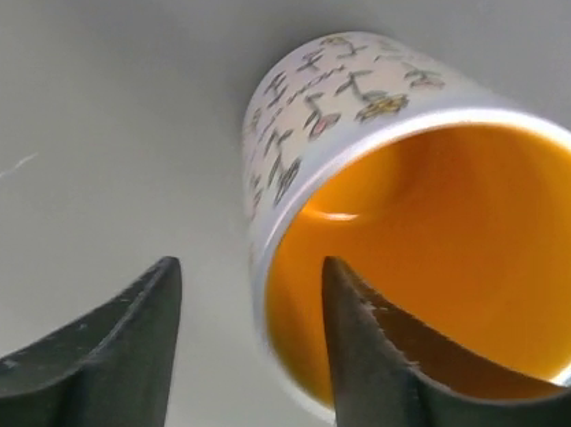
Depth of the surface at (515, 7) from the viewer (cm)? Format: JSON
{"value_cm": 21.3}

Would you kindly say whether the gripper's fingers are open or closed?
Open, with a gap between them

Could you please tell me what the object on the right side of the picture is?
It is a mug with a patterned white outside and an orange inside.

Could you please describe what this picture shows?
A white mug with an orange interior and small printed drawings on its outside sits on a plain grey surface, with two dark gripper fingers reaching in from the bottom, one of them over the mug's opening.

Compute the depth of the orange-lined mug near (436, 233) in camera coordinates. (in cm) Format: JSON
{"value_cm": 20.1}

Q: distance between the orange-lined mug near (436, 233) and the surface at (319, 338) (cm)? Format: JSON
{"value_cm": 7.6}

